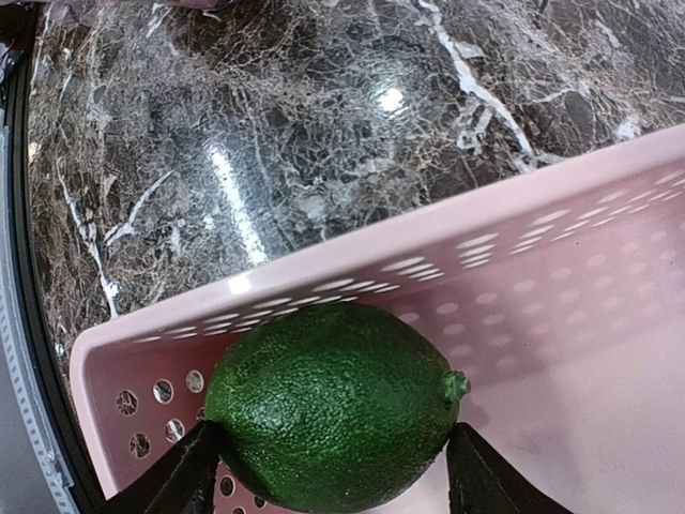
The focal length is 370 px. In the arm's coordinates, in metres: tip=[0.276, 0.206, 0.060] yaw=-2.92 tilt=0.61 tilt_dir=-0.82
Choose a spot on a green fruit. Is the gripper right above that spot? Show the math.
Green fruit: pixel (332, 396)
Going straight down, the gripper lands at: (333, 443)
Gap right in the image ≈ 0.005 m
Gap up in the image ≈ 0.019 m
Image right, in the arm's axes = (cos(yaw), sin(yaw)) = (cos(-2.92), sin(-2.92)) = (-0.976, -0.220)
Image up, in the arm's axes = (-sin(yaw), cos(yaw)) = (0.220, -0.976)
Move = gap right * image right + gap up * image up = 0.005 * (-0.976, -0.220) + 0.019 * (0.220, -0.976) = (-0.001, -0.020) m
New position = tip + move = (0.276, 0.206) + (-0.001, -0.020) = (0.275, 0.186) m
Distance to move = sqrt((-0.001)^2 + (-0.020)^2) = 0.02002 m
Lined up (within 0.02 m)? 0.02002 >= 0.02, so no
